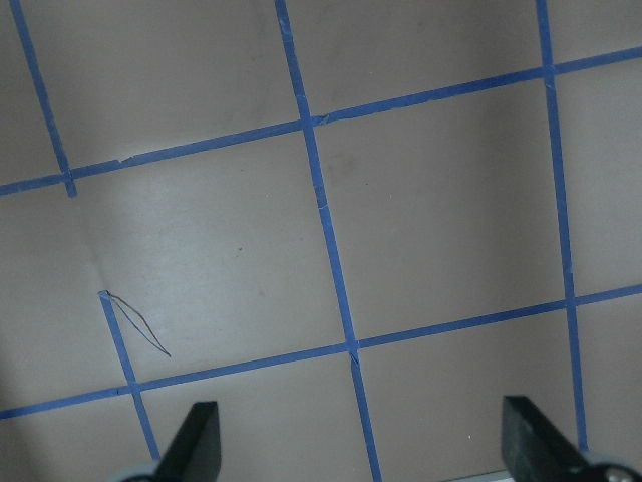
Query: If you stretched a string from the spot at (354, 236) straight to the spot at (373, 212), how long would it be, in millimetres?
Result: Approx. 32 millimetres.
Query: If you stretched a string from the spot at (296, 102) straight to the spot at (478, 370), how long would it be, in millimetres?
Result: Approx. 346 millimetres.
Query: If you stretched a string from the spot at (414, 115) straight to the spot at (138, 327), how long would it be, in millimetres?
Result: Approx. 363 millimetres.
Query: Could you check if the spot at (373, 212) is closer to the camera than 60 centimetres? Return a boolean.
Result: True
